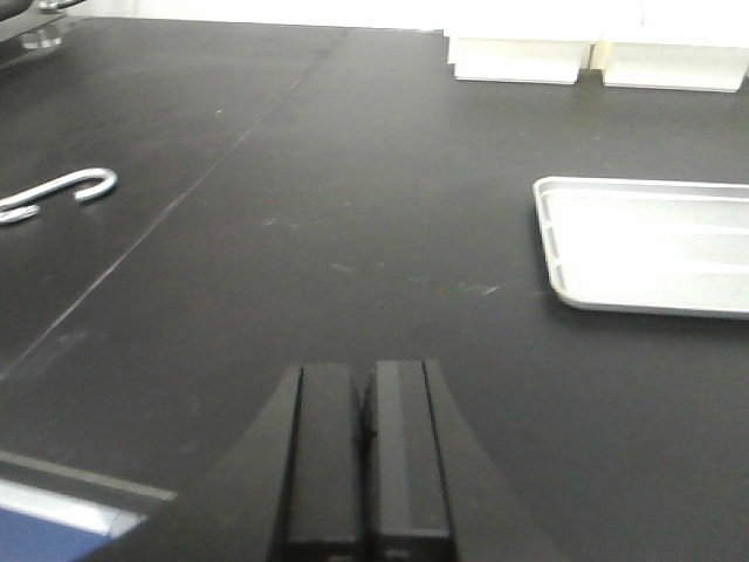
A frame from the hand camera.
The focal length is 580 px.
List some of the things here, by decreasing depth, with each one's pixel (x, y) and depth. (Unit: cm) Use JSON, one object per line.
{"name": "silver metal hook", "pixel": [20, 203], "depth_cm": 44.6}
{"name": "silver metal tray", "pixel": [622, 245], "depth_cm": 37.6}

